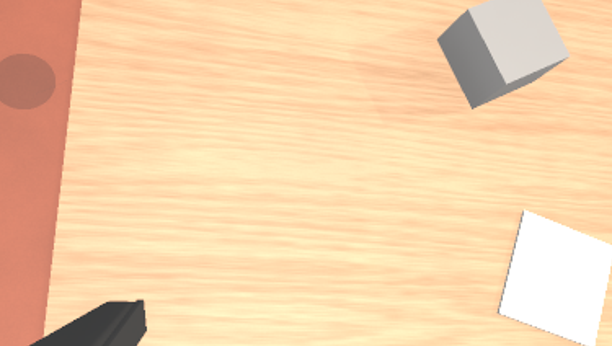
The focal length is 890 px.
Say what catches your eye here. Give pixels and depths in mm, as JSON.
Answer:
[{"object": "tile", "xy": [557, 279], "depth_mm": 401}, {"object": "cube", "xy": [501, 46], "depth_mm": 382}]

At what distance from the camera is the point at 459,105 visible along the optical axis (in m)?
0.413

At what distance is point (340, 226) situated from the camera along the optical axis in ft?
1.266

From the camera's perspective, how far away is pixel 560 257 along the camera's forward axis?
15.91 inches

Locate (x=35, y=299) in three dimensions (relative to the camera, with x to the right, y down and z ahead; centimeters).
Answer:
(-9.9, 4.7, 35.4)

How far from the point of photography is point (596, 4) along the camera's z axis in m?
0.445

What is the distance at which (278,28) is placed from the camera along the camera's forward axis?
1.313 feet

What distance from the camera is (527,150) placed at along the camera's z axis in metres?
0.416

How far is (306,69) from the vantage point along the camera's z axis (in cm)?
39.9

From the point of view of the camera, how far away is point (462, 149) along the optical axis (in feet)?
1.338
